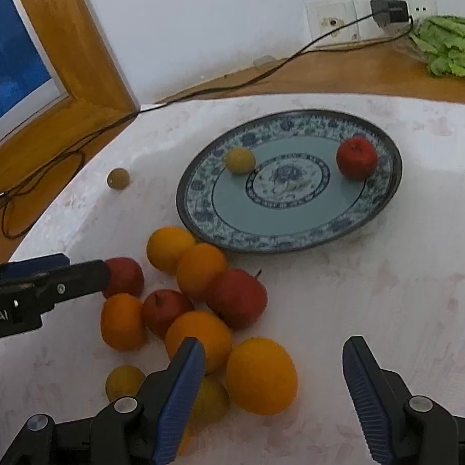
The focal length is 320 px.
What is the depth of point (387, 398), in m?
0.080
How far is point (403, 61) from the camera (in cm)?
37.9
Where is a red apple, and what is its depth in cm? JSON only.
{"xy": [357, 158], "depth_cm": 20.4}
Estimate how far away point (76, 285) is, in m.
0.148
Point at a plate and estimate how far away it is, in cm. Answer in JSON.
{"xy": [224, 231], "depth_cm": 21.8}
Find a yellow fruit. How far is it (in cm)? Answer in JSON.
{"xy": [240, 160], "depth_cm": 24.9}
